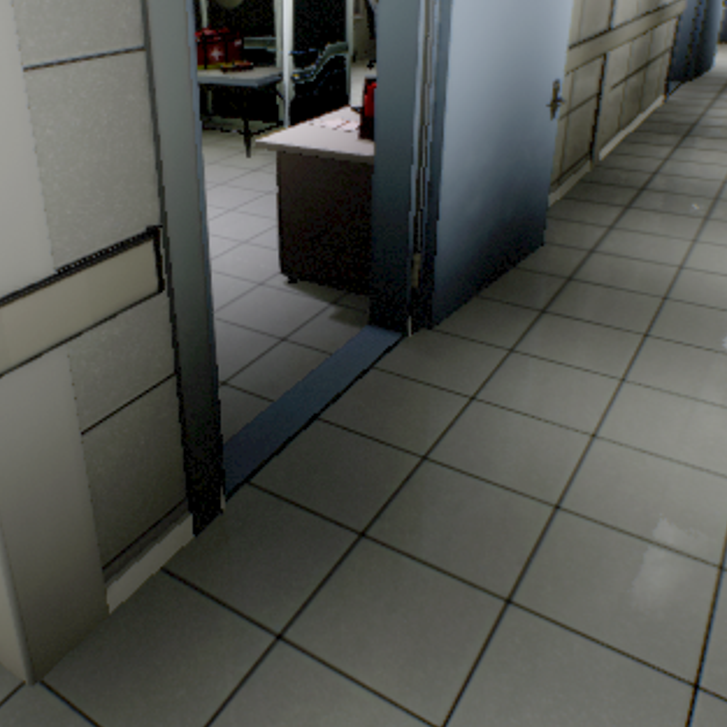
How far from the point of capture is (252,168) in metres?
6.57

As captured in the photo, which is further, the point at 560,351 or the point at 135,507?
the point at 560,351

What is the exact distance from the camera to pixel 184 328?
221 centimetres

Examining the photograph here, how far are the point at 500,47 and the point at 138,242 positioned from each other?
8.04 ft

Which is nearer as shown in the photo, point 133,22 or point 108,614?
point 133,22

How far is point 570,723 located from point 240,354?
214cm

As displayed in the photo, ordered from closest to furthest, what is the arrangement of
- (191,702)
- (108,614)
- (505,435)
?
(191,702)
(108,614)
(505,435)

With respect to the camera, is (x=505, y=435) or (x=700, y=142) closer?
(x=505, y=435)

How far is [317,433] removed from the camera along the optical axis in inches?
124

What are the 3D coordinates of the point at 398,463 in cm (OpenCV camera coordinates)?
(11, 37, 300)

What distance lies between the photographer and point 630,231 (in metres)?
5.28

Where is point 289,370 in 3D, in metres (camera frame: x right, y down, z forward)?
(-0.38, 0.02, 3.56)

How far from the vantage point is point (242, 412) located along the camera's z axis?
324 centimetres

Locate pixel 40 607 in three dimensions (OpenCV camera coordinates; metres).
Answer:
(-0.89, 0.66, 2.00)

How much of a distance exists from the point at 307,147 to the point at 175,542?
220 cm

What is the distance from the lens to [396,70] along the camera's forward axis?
3.24m

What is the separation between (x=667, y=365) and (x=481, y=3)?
6.14 ft

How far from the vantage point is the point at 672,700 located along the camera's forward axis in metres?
2.22

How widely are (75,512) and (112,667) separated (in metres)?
0.47

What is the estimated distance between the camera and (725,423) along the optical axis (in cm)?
335

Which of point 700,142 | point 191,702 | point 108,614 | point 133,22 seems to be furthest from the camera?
point 700,142

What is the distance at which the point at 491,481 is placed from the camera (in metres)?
2.94

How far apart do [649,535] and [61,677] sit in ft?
6.32
